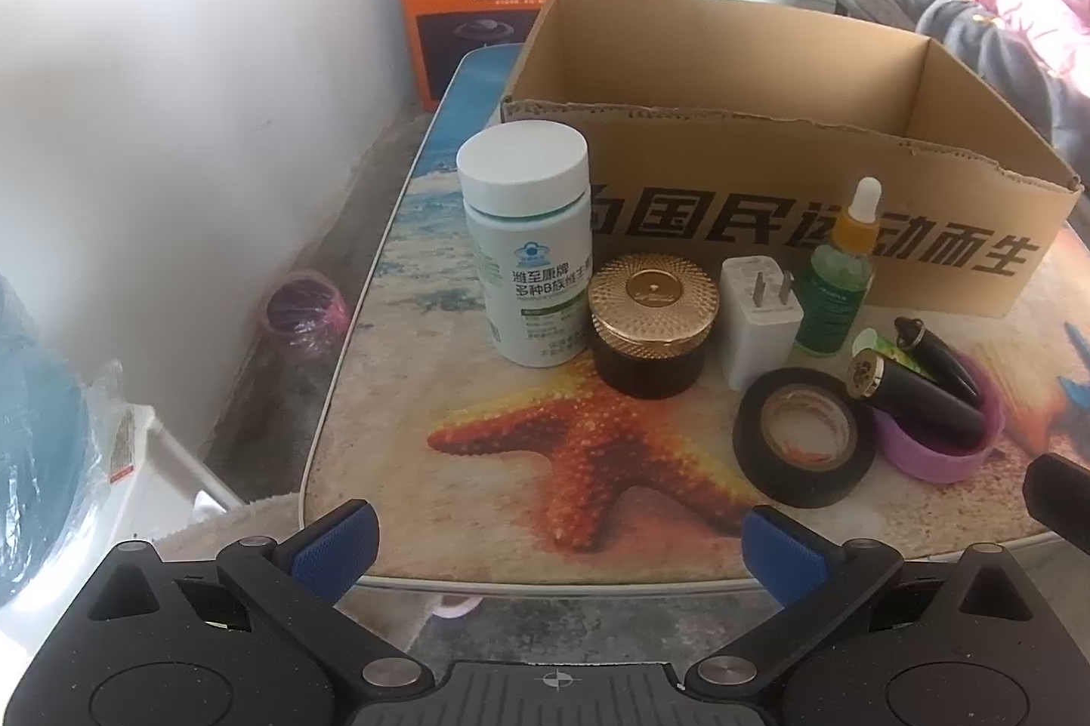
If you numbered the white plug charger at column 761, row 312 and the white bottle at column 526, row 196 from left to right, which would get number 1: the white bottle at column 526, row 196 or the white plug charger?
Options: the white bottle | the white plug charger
the white bottle

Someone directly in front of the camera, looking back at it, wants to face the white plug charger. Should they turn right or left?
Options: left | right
left

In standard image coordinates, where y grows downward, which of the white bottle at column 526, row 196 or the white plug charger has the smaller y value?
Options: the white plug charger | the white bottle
the white bottle

